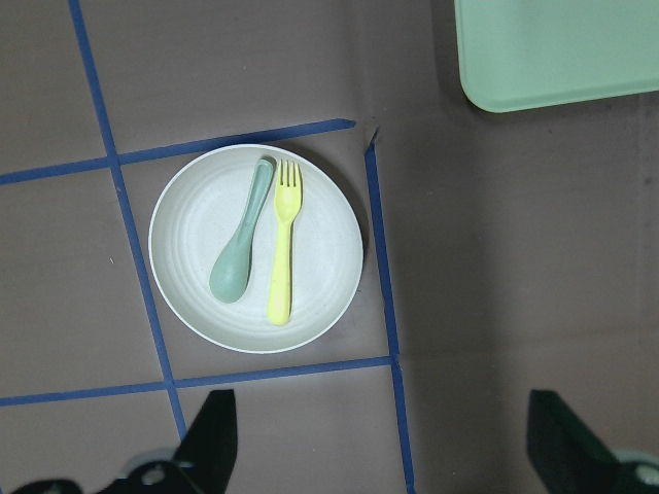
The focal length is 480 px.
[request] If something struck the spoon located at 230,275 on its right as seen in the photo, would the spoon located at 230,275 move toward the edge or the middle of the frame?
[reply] the edge
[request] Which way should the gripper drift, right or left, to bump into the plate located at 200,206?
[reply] left
